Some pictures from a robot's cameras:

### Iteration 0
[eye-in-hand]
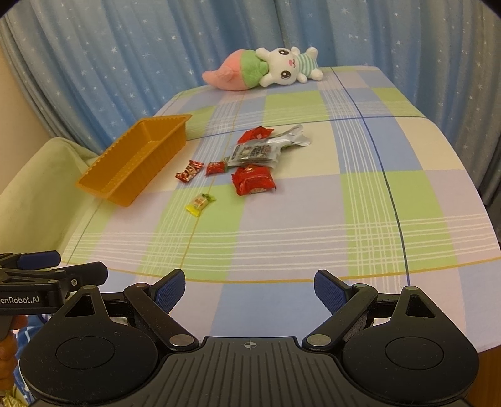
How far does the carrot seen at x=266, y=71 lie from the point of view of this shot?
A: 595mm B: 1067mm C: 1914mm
A: 595mm

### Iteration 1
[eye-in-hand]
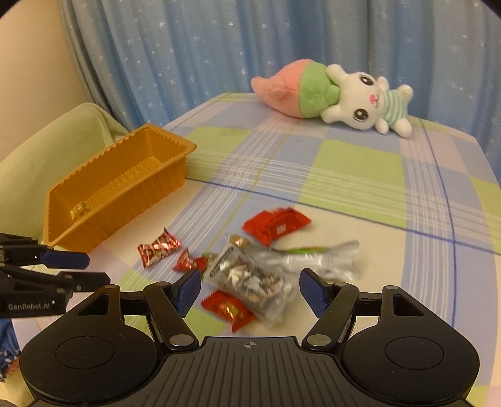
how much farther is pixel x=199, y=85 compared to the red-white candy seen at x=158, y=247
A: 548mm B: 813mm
A: 548mm
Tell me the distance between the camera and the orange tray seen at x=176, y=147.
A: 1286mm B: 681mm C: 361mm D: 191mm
C: 361mm
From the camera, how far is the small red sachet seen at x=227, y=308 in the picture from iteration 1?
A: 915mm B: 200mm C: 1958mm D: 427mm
B: 200mm

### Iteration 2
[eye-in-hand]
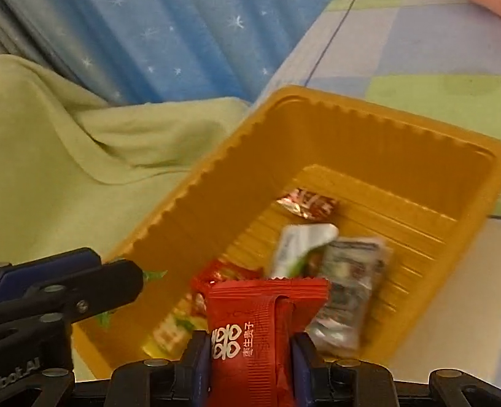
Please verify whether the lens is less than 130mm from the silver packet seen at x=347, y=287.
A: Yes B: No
B: No
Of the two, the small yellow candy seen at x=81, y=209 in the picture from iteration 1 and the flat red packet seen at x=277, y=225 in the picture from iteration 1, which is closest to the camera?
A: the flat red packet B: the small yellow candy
A: the flat red packet
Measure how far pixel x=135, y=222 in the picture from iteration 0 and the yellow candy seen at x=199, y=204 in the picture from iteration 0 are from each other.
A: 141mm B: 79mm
A: 141mm
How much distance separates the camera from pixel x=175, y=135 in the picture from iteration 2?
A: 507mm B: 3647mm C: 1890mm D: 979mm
D: 979mm
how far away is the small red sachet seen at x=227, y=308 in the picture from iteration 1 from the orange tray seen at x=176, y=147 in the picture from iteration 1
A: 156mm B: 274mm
B: 274mm
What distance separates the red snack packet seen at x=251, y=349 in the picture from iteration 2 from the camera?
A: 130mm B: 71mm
A: 130mm
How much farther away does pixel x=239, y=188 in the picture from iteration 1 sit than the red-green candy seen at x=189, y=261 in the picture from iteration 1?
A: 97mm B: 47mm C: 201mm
A: 97mm
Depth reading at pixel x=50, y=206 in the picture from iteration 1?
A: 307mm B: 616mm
A: 307mm
